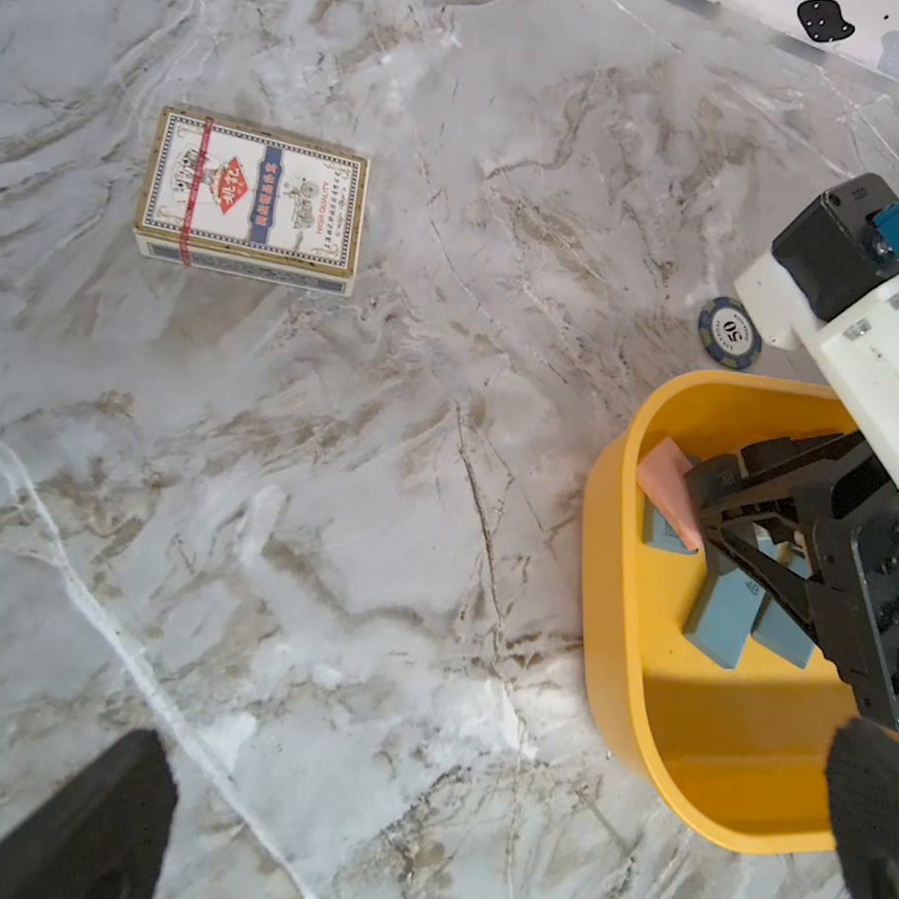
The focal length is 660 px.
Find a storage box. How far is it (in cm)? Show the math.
Position in the image: (252, 201)
Opposite edges: (239, 274), (270, 131)
Size in pixels = √((270 - 239)² + (274 - 131)²) = 146 px
Real size ≈ 6.3 cm
Depth = focal length · real size / size in pixels = 660 · 6.3 / 146 = 28.5 cm
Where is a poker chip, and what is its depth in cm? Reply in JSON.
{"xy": [730, 337], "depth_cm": 36.5}
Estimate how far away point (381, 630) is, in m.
0.268
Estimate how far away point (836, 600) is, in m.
0.204
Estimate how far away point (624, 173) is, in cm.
37.9
